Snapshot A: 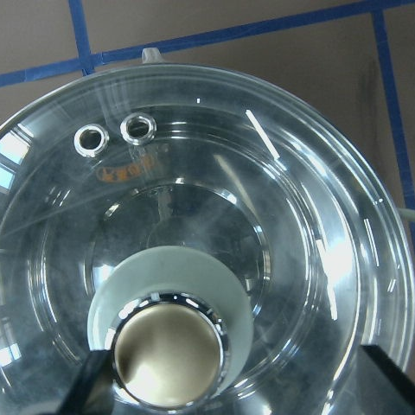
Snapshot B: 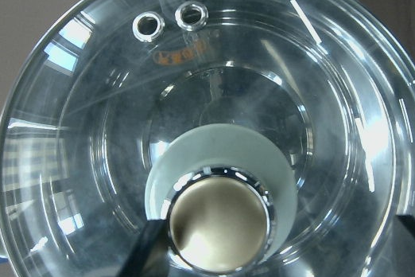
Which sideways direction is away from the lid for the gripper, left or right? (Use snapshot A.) Right
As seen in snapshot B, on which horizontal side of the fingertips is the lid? Left
